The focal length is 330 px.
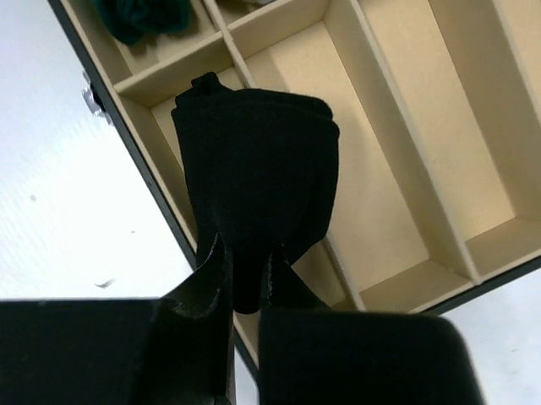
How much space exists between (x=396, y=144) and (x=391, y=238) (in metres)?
0.061

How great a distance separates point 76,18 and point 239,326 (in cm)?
16.9

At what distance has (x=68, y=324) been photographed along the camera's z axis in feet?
0.104

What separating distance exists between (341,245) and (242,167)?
0.107 metres

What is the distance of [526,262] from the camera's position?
0.164 meters

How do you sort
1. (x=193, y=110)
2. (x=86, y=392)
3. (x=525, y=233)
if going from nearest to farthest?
(x=86, y=392) → (x=193, y=110) → (x=525, y=233)

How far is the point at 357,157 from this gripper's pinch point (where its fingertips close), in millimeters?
91

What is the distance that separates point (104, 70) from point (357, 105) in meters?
0.136

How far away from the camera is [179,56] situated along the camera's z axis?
0.154m

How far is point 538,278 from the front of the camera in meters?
0.210

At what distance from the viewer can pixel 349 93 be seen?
0.640 feet

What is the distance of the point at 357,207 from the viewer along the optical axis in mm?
204

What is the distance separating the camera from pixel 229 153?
0.126 meters

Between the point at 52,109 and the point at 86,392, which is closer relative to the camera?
the point at 86,392

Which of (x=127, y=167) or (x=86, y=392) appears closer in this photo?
(x=86, y=392)

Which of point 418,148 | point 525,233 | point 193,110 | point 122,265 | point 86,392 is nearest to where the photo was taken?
point 86,392

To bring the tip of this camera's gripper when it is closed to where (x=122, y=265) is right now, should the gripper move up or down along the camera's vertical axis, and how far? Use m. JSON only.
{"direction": "down", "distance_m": 0.021}

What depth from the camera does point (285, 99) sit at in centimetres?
13.1

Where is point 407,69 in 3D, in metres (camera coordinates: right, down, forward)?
(0.082, -0.080, 0.194)

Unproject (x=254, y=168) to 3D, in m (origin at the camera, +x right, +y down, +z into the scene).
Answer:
(-0.005, -0.014, 0.125)

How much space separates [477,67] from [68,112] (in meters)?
0.237

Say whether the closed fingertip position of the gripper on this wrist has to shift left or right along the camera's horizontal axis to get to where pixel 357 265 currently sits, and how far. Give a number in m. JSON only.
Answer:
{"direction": "right", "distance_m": 0.062}

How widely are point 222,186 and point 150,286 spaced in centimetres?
12.0

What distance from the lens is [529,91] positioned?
0.157 metres

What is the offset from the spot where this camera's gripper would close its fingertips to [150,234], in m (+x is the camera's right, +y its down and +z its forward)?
(-0.069, 0.002, 0.060)

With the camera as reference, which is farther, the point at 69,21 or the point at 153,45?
the point at 153,45

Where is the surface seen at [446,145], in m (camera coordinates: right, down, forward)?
(0.107, -0.036, 0.199)
